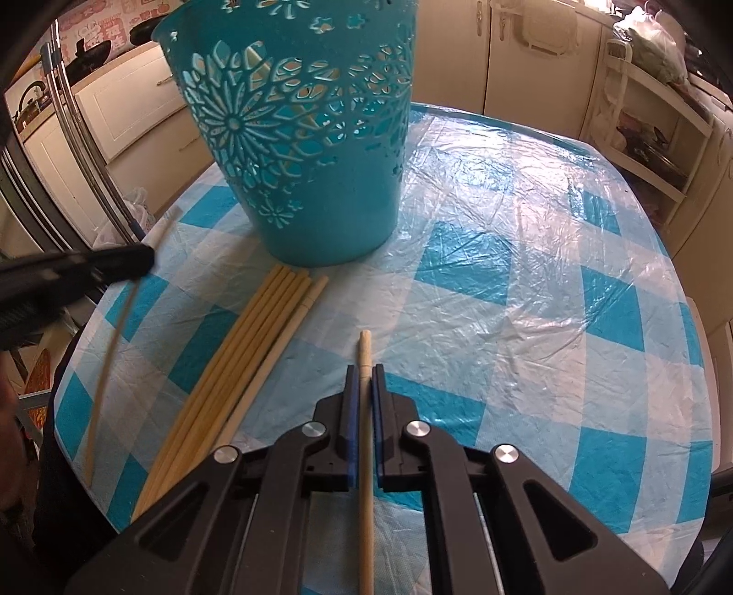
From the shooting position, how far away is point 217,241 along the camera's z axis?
7.59 inches

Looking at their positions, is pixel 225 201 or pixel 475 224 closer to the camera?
pixel 475 224

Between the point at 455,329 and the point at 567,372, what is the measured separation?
0.07 metres

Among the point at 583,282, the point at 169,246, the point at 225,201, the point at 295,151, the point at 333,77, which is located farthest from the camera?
the point at 225,201

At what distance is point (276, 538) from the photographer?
4.0 cm

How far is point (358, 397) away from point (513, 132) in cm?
34.5

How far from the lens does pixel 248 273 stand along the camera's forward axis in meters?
0.17

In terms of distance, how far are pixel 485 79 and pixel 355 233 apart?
0.98 meters

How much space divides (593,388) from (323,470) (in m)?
0.14

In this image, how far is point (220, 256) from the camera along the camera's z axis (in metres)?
0.18

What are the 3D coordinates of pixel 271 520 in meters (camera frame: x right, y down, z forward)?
(-0.020, 0.046, 0.045)

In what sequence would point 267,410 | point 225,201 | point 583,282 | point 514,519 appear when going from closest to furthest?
point 514,519, point 267,410, point 583,282, point 225,201

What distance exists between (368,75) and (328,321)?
4.70 inches

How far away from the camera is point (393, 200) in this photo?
156mm

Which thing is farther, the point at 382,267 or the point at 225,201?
the point at 225,201

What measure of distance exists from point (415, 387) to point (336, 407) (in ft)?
0.15

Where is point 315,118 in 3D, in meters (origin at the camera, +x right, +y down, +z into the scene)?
(-0.019, -0.071, 0.088)

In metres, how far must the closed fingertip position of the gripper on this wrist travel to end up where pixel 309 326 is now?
0.04

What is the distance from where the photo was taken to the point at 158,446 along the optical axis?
0.11m

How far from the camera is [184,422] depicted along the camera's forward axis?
11.7 centimetres

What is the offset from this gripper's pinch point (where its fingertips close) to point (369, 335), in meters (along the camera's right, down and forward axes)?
(0.000, -0.022, 0.011)

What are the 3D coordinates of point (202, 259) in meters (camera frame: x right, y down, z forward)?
(-0.124, -0.035, 0.184)

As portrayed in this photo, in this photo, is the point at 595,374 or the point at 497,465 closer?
the point at 497,465

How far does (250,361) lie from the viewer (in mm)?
135

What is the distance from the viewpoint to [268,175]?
110 millimetres

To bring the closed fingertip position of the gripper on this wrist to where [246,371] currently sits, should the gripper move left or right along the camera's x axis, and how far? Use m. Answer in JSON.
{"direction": "left", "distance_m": 0.062}

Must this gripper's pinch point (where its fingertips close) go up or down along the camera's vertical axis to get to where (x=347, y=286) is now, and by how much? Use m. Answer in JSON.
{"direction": "up", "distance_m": 0.048}
